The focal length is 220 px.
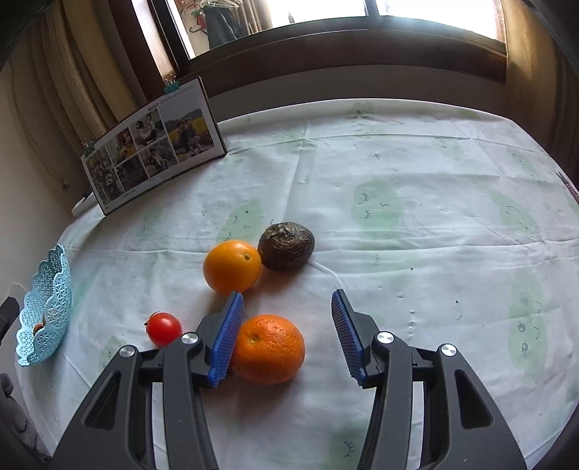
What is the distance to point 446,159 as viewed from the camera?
0.20m

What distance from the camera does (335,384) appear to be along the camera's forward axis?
0.331 feet

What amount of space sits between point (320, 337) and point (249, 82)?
70.8cm

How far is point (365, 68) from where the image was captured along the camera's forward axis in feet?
1.50

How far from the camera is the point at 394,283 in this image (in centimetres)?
13.0

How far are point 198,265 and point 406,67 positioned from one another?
0.69 m

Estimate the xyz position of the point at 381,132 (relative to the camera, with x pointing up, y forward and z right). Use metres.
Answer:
(0.146, 0.260, 0.128)

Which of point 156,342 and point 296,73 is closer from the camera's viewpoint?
point 156,342

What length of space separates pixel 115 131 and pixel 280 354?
42.7cm

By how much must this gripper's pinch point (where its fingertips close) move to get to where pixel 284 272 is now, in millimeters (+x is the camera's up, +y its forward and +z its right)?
(12, 30, -4)

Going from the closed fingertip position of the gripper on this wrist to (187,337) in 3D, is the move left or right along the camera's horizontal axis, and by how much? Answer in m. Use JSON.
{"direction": "left", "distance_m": 0.039}

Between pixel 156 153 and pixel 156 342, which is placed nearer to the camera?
pixel 156 342

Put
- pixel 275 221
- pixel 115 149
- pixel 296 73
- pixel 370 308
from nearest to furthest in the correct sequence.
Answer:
pixel 370 308
pixel 275 221
pixel 115 149
pixel 296 73

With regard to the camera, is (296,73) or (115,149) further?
(296,73)

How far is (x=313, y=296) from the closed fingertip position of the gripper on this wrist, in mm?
20

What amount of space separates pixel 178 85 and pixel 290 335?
1.219ft

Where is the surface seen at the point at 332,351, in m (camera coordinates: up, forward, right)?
(-0.065, 0.114, 0.026)

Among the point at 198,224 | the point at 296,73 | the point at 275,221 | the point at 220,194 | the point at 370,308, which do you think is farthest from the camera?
the point at 296,73

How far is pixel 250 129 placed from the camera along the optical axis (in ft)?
1.18

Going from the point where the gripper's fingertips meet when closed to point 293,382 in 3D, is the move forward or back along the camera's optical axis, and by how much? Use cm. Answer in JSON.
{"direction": "back", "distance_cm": 2.2}

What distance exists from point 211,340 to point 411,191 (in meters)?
0.20

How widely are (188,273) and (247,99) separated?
61.8 cm

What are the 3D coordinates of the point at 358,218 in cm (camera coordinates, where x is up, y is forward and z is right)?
(1.6, 17.4, 5.7)

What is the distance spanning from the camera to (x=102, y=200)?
32.7 cm

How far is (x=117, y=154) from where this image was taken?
0.959 ft

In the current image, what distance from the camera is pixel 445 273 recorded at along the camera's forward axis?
0.12 m

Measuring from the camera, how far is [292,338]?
4.03 inches
